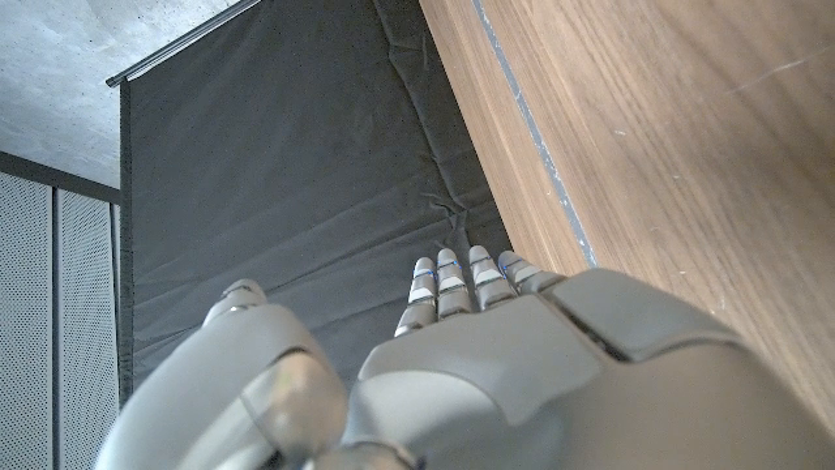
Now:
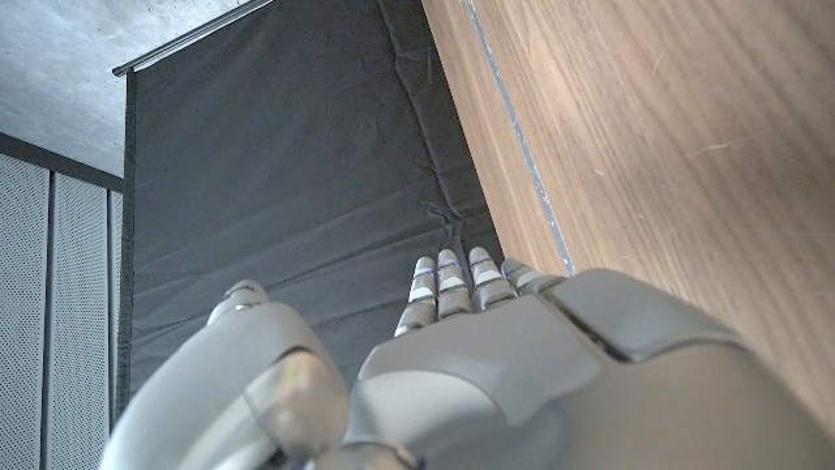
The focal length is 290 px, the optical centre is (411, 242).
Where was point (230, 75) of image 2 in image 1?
[222, 77]
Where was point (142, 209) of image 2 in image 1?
[140, 218]
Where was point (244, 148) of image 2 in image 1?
[239, 150]
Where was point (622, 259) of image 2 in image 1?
[653, 231]
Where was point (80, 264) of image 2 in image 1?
[85, 277]
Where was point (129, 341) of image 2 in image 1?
[132, 353]
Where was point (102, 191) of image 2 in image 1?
[105, 205]
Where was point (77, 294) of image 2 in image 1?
[84, 307]
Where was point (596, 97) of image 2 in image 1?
[615, 41]
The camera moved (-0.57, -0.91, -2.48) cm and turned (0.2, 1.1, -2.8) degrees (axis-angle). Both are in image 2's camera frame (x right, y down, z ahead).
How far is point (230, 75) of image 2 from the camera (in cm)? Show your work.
In image 1: (222, 77)
Lens distortion: small, but non-square pixels can throw off triangulation
Depth ≈ 79.3 cm
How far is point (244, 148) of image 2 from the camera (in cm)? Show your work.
In image 1: (239, 150)
Lens distortion: small
Corrected for the turn = (239, 150) rotated by (-0.2, -1.1, 2.8) degrees = (236, 142)
Disparity in x = 236 - 244 = -8 px, too small to triangulate
Depth ≈ 72.0 cm
